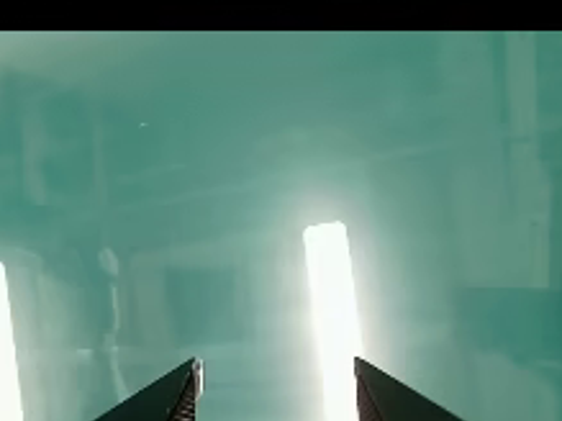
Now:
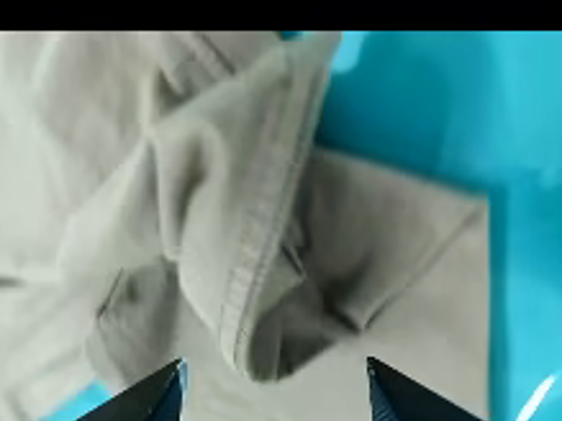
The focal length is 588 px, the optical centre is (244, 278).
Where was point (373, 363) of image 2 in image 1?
on the gripper
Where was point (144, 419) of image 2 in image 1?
on the gripper
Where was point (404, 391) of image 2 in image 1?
on the gripper
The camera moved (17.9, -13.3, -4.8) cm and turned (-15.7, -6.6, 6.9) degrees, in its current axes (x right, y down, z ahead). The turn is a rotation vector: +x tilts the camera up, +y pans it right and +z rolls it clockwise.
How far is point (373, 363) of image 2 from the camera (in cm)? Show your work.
In image 1: it moves with the camera, so can't triangulate
Depth by eye ≈ 19.0 cm
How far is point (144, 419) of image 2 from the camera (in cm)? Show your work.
In image 1: it moves with the camera, so can't triangulate
Depth by eye ≈ 15.4 cm
